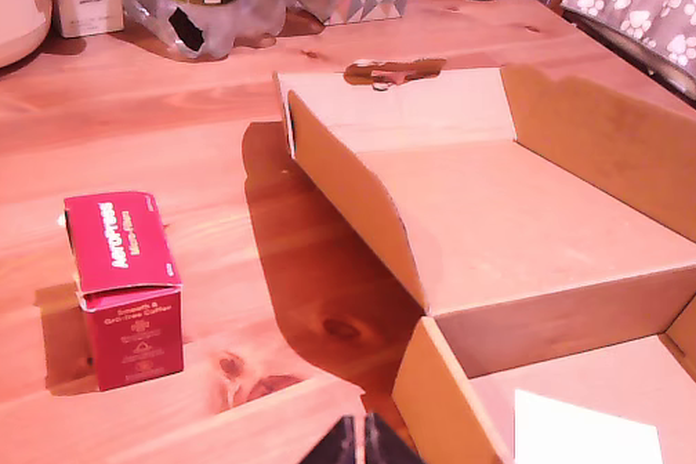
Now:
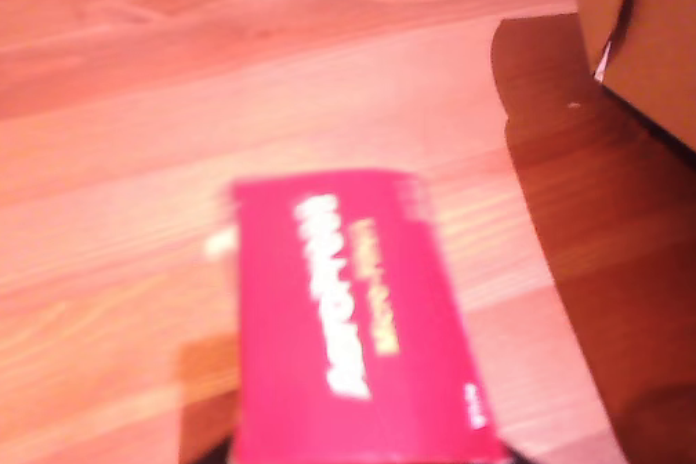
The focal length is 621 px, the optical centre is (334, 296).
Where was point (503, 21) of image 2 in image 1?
[251, 123]
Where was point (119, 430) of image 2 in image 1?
[22, 322]
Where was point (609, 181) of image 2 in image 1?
[296, 210]
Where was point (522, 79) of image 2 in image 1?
[258, 156]
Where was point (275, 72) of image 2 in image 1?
[111, 145]
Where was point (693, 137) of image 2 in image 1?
[324, 186]
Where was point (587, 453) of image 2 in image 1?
[262, 326]
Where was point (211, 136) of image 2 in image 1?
[71, 180]
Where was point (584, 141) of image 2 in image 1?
[287, 190]
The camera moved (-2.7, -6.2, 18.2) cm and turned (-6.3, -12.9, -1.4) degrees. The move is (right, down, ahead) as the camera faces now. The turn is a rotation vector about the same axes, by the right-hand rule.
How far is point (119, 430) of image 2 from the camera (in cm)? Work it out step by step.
Same point in image 1: (22, 322)
Lens distortion: small
Corrected for the turn = (22, 322) rotated by (6.3, 12.9, 1.4) degrees = (182, 249)
Disparity in y = 249 - 430 = -181 px
Pixels from centre = 249 - 296 = -47 px
Depth = (focal length * move down - pixels from centre * move ahead) / disparity = (621 * (-6.2) - (-47) * 18.2) / (-181) = (-3850.2 - (-855.4)) / (-181) = -2994.8 / (-181) = 16.5 cm
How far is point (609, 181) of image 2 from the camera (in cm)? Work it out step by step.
Same point in image 1: (296, 210)
Lens distortion: small
Corrected for the turn = (296, 210) rotated by (6.3, 12.9, 1.4) degrees = (441, 138)
Disparity in x = 441 - 609 = -168 px
Pixels from centre = 441 - 334 = 107 px
Depth = (focal length * move right - pixels from centre * move ahead) / disparity = (621 * (-2.7) - 107 * 18.2) / (-168) = (-1676.7 - 1947.4) / (-168) = -3624.1 / (-168) = 21.6 cm
